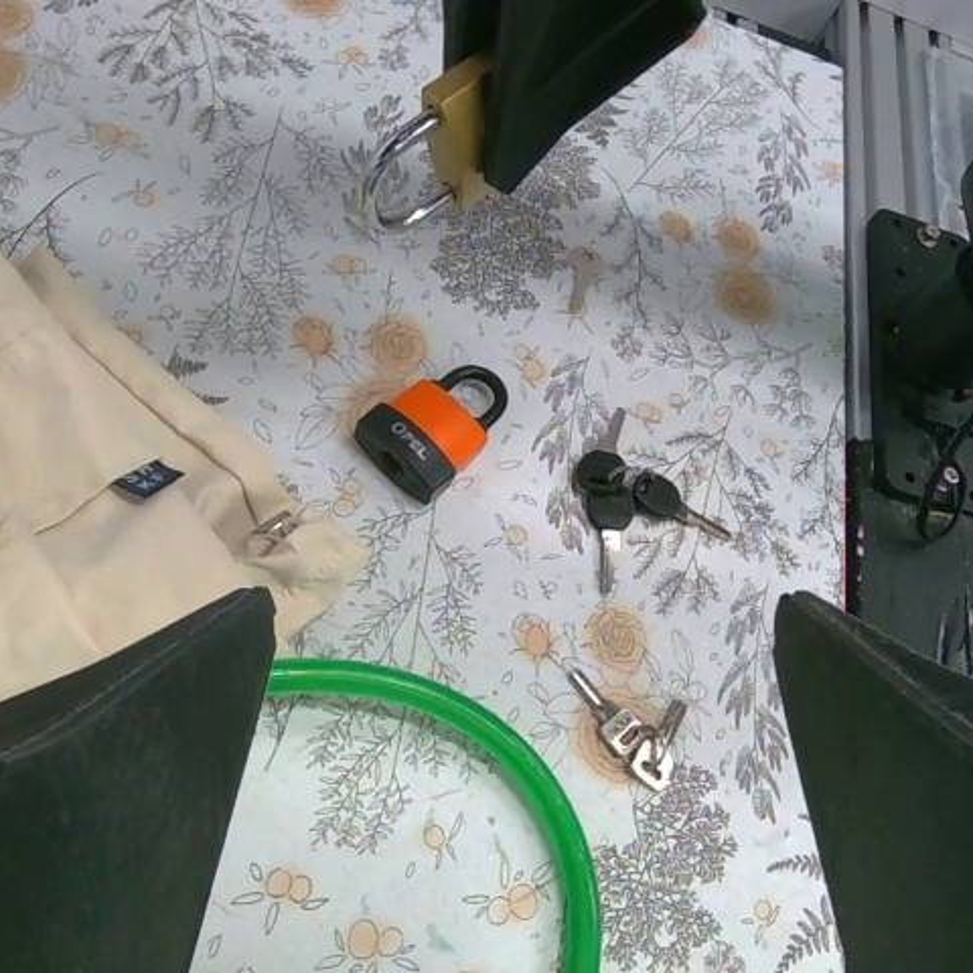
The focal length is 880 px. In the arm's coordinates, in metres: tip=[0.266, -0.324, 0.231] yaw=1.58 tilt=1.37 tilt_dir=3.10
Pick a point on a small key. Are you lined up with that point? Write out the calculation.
Small key: at (655, 491)
Where the gripper would land if lowered vertically: (390, 803)
Offset right in the picture ≈ 0.113 m
Offset up in the picture ≈ 0.145 m
Picture right, in the arm's axes = (cos(yaw), sin(yaw)) = (cos(1.58), sin(1.58)) = (-0.009, 1.000)
Picture up, in the arm's axes = (-sin(yaw), cos(yaw)) = (-1.000, -0.009)
Move = offset right × picture right + offset up × picture up = 0.113 × (-0.009, 1.000) + 0.145 × (-1.000, -0.009) = (-0.146, 0.112) m
Target = tip + move = (0.266, -0.324) + (-0.146, 0.112) = (0.120, -0.212) m
Distance to move = √((-0.146)² + 0.112²) = 0.184 m
Lined up (within 0.02 m)? 0.184 ≥ 0.02, so no
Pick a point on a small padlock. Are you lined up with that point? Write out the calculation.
Small padlock: at (416, 434)
Where the gripper would land if lowered vertically: (390, 803)
Offset right in the picture ≈ -0.004 m
Offset up in the picture ≈ 0.145 m
Picture right, in the arm's axes = (cos(yaw), sin(yaw)) = (cos(1.58), sin(1.58)) = (-0.009, 1.000)
Picture up, in the arm's axes = (-sin(yaw), cos(yaw)) = (-1.000, -0.009)
Move = offset right × picture right + offset up × picture up = -0.004 × (-0.009, 1.000) + 0.145 × (-1.000, -0.009) = (-0.145, -0.005) m
Target = tip + move = (0.266, -0.324) + (-0.145, -0.005) = (0.121, -0.329) m
Distance to move = √((-0.145)² + (-0.005)²) = 0.145 m
Lined up (within 0.02 m)? 0.145 ≥ 0.02, so no
